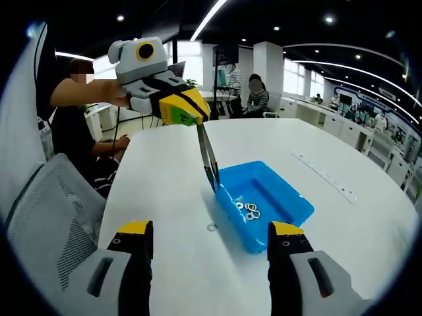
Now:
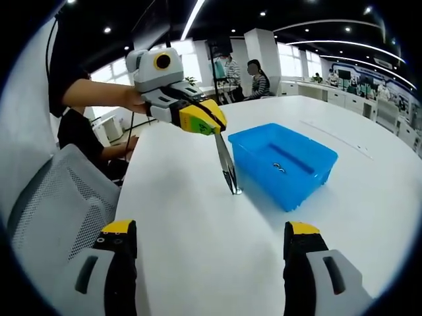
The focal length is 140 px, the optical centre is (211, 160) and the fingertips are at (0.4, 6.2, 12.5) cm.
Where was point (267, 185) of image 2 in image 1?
[238, 229]
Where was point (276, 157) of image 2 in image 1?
[255, 197]
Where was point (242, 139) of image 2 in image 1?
[225, 176]
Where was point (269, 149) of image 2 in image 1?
[251, 186]
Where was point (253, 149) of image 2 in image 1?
[234, 186]
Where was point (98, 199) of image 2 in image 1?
[85, 210]
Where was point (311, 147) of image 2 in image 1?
[291, 195]
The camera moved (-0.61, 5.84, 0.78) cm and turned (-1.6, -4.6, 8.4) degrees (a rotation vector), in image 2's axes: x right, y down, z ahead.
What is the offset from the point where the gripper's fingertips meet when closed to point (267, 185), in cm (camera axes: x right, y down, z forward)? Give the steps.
Match in image 1: (238, 229)
Lens distortion: too large to triangulate
Depth by eye ≈ 18.6 cm
Right of the camera ≈ 7.9 cm
Down from the camera ≈ 3.5 cm
Offset = (right, down, depth) - fingertips = (7.9, 3.5, 18.6) - (0.4, 6.2, 12.5) = (7.5, -2.7, 6.1) cm
Between the fingers? no
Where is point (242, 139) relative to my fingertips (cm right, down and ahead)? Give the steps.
Match in image 1: (225, 176)
Lens distortion: small
Corrected for the turn = (225, 176) rotated by (1.6, 4.6, -8.4) degrees = (238, 169)
Parallax in y = 169 - 139 = 30 px
Pixels from centre = 169 - 160 = 9 px
Depth = (focal length × move down - pixels from centre × move ahead) / parallax = (140 × 5.84 - 9 × 0.78) / 30 = (817.6 - 7.02) / 30 = 810.58 / 30 = 27.0 cm
Right of the camera = (x - centre x) × depth / focal length = (242 - 211) × 27.0 / 140 = 6.0 cm
Down from the camera = (y - centre y) × depth / focal length = (139 - 160) × 27.0 / 140 = -4.0 cm
Offset = (right, down, depth) - fingertips = (6.0, -4.0, 27.0) - (0.4, 6.2, 12.5) = (5.6, -10.2, 14.5) cm
Between the fingers? no
